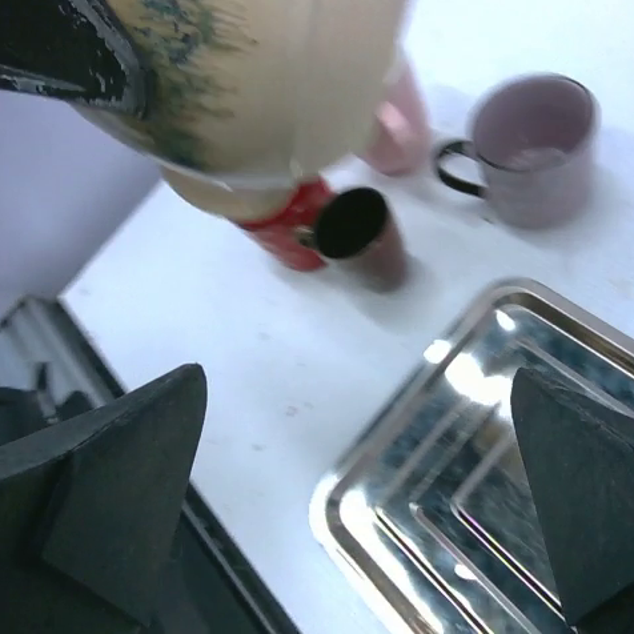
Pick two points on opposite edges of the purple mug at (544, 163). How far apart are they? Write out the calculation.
Real span: about 11.2 cm
Opposite edges: (481, 104), (585, 201)
Span in pixels = sqrt((585 - 481)^2 + (201 - 104)^2) = 142 px
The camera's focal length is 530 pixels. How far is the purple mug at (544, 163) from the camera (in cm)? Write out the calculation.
Distance = focal length * real span / span in pixels = 530 * 11.2 / 142 = 41.8 cm
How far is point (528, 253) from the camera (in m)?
0.429
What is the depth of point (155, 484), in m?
0.112
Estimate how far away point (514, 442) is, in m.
0.374
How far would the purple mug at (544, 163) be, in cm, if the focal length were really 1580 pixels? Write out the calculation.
Distance = focal length * real span / span in pixels = 1580 * 11.2 / 142 = 124.6 cm
